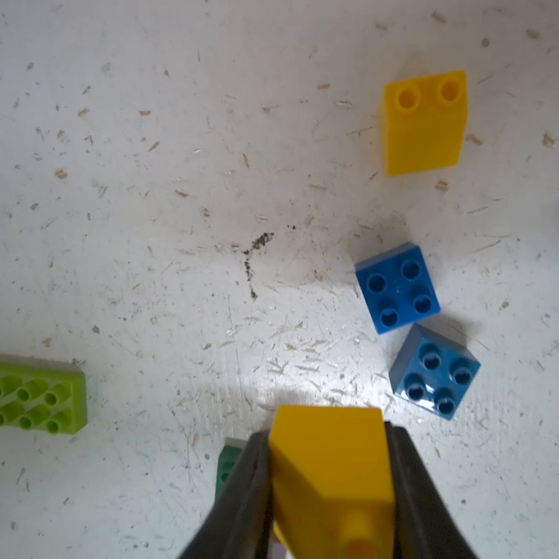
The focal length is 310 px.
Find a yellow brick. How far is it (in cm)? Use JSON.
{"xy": [424, 111], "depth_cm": 12.7}
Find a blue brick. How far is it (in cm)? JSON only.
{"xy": [393, 274], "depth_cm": 14.7}
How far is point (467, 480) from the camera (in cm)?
18.4
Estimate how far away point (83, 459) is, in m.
0.19
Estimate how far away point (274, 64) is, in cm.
15.5
